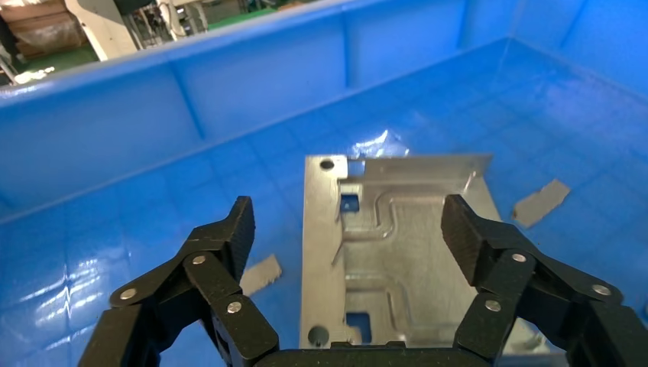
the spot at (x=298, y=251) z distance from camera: 13.1 inches
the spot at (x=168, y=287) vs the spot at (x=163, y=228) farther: the spot at (x=163, y=228)
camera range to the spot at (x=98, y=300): 12.2 inches
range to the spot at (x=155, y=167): 16.8 inches
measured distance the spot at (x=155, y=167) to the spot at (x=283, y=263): 9.0 inches
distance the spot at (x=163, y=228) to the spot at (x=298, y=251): 6.1 inches
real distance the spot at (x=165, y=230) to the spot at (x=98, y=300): 3.5 inches
